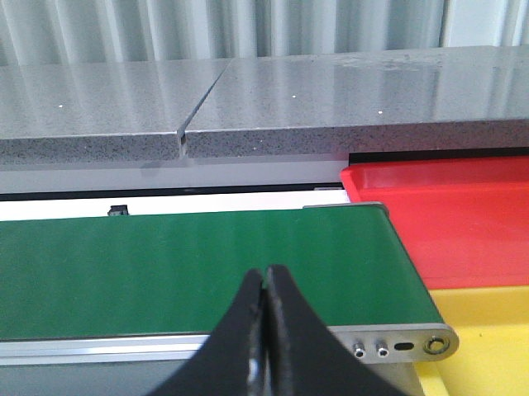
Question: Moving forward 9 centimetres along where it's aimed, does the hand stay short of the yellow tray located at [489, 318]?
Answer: Yep

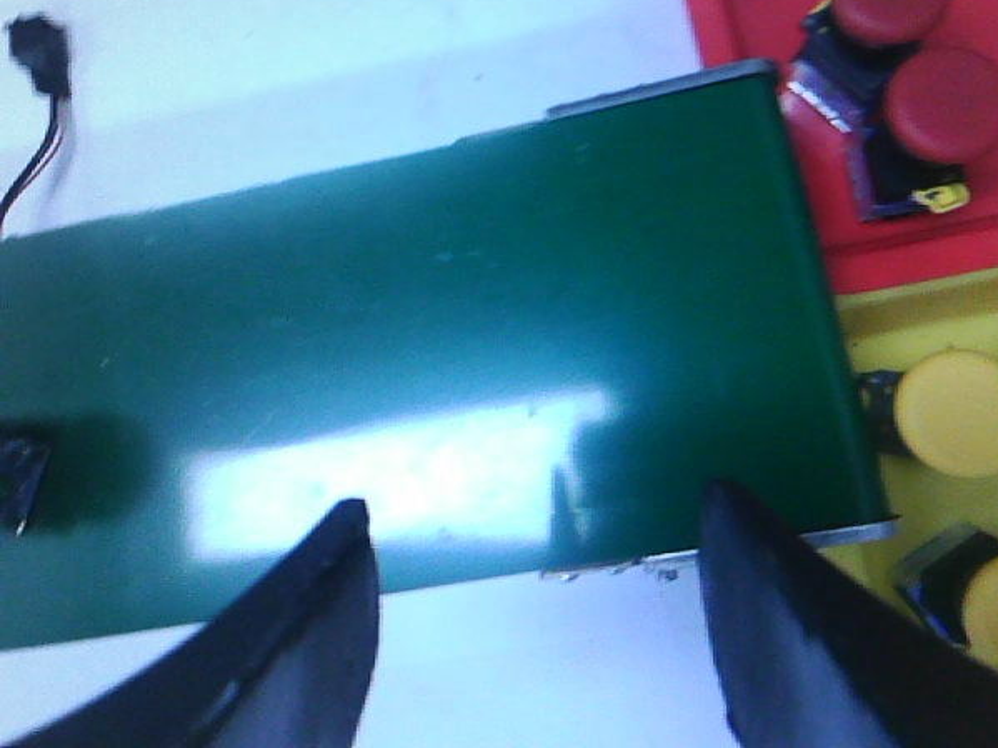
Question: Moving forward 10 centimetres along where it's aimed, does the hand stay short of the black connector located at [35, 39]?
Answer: Yep

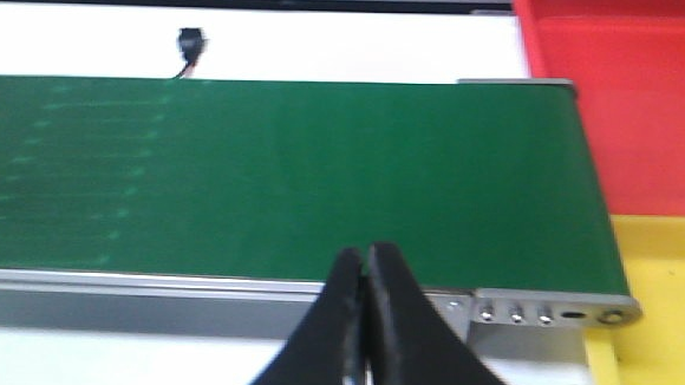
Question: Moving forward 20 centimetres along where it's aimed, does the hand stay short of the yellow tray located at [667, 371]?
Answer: Nope

